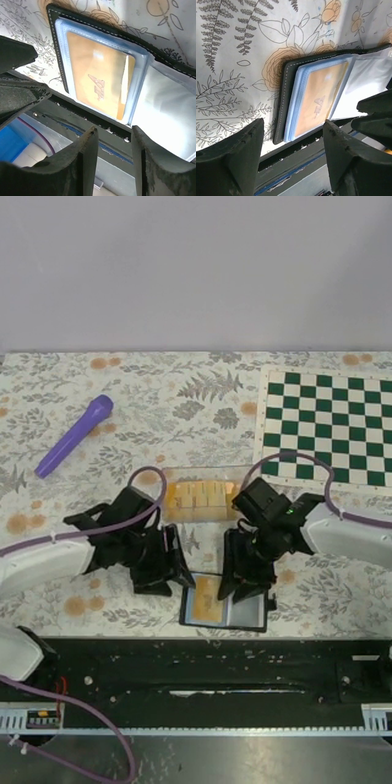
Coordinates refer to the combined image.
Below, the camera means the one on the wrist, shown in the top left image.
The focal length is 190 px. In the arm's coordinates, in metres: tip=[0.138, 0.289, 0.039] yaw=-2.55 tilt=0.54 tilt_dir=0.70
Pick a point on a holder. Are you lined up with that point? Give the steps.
Holder: at (190, 108)
Where the gripper would land: (130, 106)
Gap right in the image ≈ 0.044 m
Gap up in the image ≈ 0.027 m
Image right, in the arm's axes = (cos(yaw), sin(yaw)) = (cos(-2.55), sin(-2.55)) = (-0.830, -0.558)
Image up, in the arm's axes = (-sin(yaw), cos(yaw)) = (0.558, -0.830)
Move = gap right × image right + gap up × image up = 0.044 × (-0.830, -0.558) + 0.027 × (0.558, -0.830) = (-0.021, -0.047) m
Target = tip + move = (0.138, 0.289) + (-0.021, -0.047) = (0.117, 0.242) m
Length of the move = √((-0.021)² + (-0.047)²) = 0.051 m
Lined up (within 0.02 m)? 0.051 ≥ 0.02, so no
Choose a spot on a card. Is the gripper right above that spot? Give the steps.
Card: at (97, 78)
Where the gripper would land: (130, 106)
Gap right in the image ≈ -0.032 m
Gap up in the image ≈ 0.018 m
Image right, in the arm's axes = (cos(yaw), sin(yaw)) = (cos(-2.55), sin(-2.55)) = (-0.830, -0.558)
Image up, in the arm's axes = (-sin(yaw), cos(yaw)) = (0.558, -0.830)
Move = gap right × image right + gap up × image up = -0.032 × (-0.830, -0.558) + 0.018 × (0.558, -0.830) = (0.037, 0.003) m
Target = tip + move = (0.138, 0.289) + (0.037, 0.003) = (0.175, 0.292) m
Length of the move = √(0.037² + 0.003²) = 0.037 m
Lined up (within 0.02 m)? 0.037 ≥ 0.02, so no
